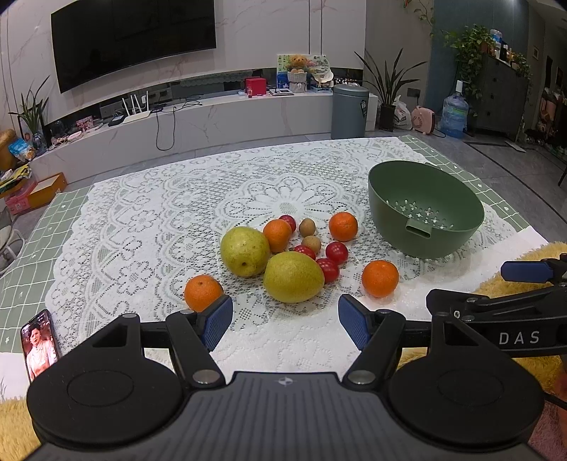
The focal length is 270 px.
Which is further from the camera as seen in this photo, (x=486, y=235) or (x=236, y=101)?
(x=236, y=101)

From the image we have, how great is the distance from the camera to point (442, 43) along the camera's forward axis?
1.701 meters

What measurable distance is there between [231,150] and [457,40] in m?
2.471

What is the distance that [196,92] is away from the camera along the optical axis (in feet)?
5.515

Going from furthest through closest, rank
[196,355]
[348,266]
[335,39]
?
1. [335,39]
2. [348,266]
3. [196,355]

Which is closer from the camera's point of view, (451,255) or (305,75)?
(451,255)

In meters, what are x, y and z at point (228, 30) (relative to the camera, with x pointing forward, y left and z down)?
(1.411, 0.390, -1.447)

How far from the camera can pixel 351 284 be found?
0.331 m

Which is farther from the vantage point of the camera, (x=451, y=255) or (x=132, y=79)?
(x=132, y=79)

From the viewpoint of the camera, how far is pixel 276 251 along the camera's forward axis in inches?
14.37

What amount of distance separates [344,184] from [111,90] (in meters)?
1.917

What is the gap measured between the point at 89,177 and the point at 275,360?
2.004 metres

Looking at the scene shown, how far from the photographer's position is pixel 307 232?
15.32 inches

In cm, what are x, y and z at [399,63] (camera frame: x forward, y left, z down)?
(182.9, -103.1, -154.4)

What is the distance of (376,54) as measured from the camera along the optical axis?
5.721 feet

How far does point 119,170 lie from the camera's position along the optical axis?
1562 mm

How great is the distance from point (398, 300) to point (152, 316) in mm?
312

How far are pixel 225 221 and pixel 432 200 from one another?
1.226 feet

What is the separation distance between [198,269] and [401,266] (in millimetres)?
286

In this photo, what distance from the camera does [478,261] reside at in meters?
0.350

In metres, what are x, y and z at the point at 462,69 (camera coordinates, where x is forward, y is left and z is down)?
(1.808, -1.805, -1.689)

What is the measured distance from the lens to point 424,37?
1.664m

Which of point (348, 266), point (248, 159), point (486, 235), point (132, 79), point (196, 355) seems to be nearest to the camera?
point (196, 355)
